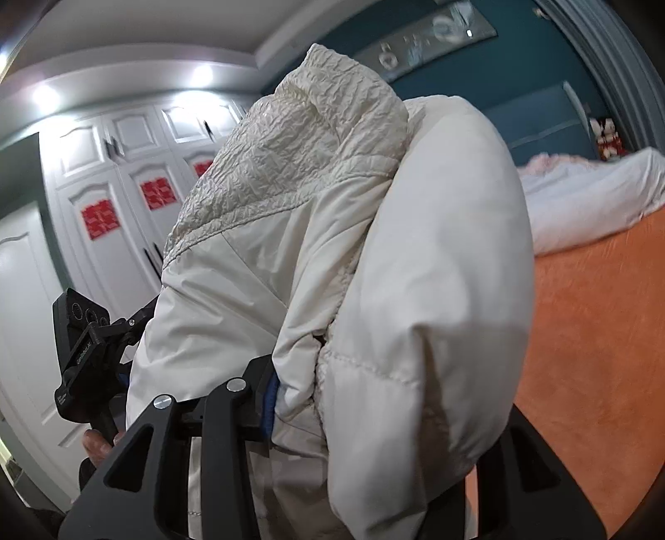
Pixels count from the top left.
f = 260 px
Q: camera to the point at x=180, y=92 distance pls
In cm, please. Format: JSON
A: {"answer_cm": 138.5}
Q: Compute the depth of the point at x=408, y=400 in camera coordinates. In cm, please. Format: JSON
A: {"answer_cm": 4.9}
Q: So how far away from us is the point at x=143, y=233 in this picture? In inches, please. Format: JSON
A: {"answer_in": 41.8}
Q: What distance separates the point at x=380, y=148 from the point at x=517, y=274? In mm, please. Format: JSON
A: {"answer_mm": 70}
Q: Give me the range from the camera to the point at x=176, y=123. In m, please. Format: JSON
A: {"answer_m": 1.343}
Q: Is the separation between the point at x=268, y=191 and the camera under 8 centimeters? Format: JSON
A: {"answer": false}
